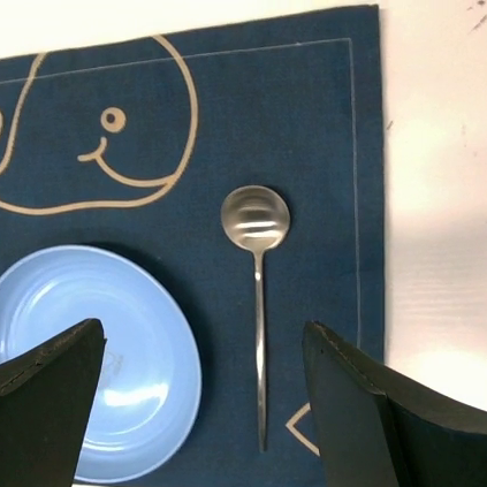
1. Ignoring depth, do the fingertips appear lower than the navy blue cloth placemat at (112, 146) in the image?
yes
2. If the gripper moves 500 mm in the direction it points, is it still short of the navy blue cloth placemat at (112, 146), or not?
no
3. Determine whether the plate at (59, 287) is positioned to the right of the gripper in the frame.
no
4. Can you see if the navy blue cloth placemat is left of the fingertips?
yes
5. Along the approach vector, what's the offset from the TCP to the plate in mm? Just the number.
150
